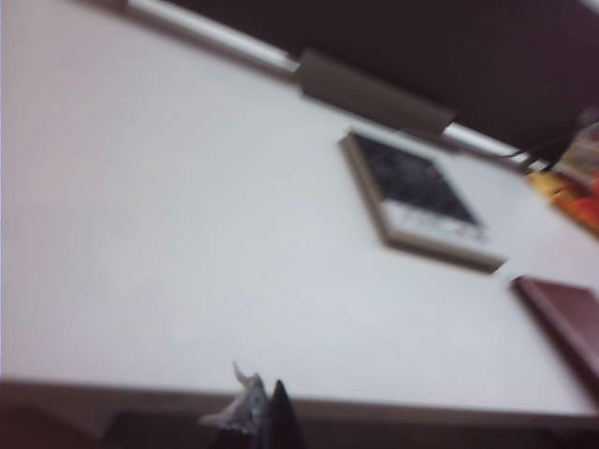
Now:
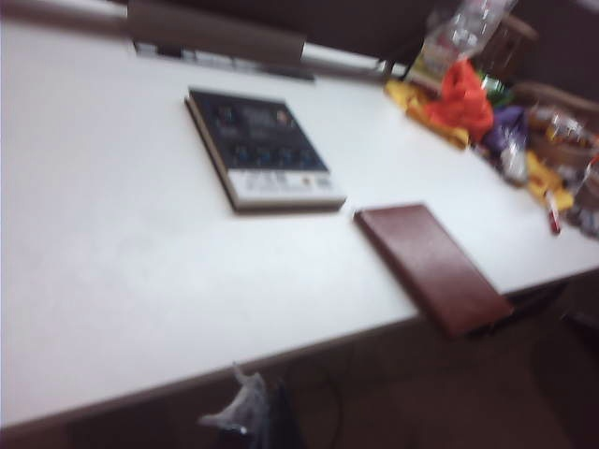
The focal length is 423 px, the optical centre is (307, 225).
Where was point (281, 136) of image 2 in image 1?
[431, 186]
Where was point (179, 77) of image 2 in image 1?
[336, 121]
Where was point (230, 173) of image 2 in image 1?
[386, 203]
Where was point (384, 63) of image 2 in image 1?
[523, 154]
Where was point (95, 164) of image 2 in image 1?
[260, 168]
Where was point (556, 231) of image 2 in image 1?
out of view
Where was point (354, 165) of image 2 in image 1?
[504, 235]
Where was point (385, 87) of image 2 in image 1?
[526, 176]
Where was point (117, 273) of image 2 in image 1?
[272, 266]
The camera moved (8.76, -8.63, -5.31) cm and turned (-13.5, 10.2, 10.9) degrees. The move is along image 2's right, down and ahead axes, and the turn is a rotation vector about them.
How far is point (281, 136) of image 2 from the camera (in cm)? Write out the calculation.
Same point in image 1: (431, 186)
Lens distortion: small
With the camera's turn undone = (431, 186) rotated by (13.5, -10.2, -10.9) degrees = (338, 68)
Shift in y = 68 − 136 = -68 px
Pixels from centre = 68 − 225 = -157 px
Depth = (focal length × move down − pixels from centre × move ahead) / shift = (423 × (-8.63) − (-157) × (-5.31)) / (-68) = (-3650.49 − 833.67) / (-68) = -4484.16 / (-68) = 65.9 cm
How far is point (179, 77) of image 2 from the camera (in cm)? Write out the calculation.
Same point in image 1: (336, 121)
Lens distortion: small
With the camera's turn undone = (336, 121) rotated by (13.5, -10.2, -10.9) degrees = (227, 9)
Shift in y = 9 − 77 = -68 px
Pixels from centre = 9 − 225 = -216 px
Depth = (focal length × move down − pixels from centre × move ahead) / shift = (423 × (-8.63) − (-216) × (-5.31)) / (-68) = (-3650.49 − 1146.96) / (-68) = -4797.45 / (-68) = 70.6 cm
